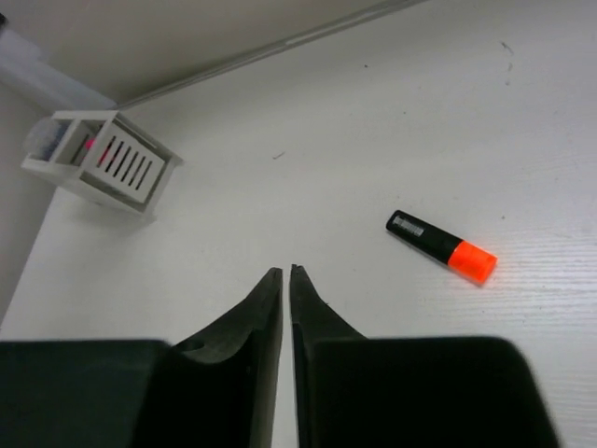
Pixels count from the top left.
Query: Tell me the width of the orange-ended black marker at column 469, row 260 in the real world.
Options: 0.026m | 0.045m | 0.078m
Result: 0.026m
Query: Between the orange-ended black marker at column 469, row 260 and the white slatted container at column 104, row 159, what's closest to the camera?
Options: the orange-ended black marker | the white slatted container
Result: the orange-ended black marker
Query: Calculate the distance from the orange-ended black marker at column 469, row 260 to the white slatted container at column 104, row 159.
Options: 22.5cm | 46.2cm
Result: 46.2cm
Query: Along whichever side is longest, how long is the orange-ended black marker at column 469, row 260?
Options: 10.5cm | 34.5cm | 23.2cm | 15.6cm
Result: 10.5cm
